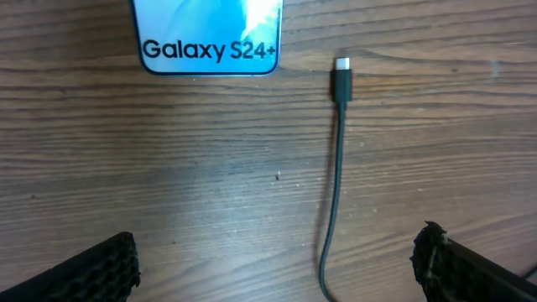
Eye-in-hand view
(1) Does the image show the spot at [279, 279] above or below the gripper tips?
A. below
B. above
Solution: A
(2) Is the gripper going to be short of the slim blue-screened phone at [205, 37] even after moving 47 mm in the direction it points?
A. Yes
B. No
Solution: A
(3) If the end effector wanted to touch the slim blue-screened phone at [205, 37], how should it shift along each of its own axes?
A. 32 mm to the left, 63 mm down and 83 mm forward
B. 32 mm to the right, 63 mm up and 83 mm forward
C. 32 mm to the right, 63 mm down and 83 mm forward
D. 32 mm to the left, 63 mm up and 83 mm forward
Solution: D
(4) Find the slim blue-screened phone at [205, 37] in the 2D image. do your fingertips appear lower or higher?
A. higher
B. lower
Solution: B
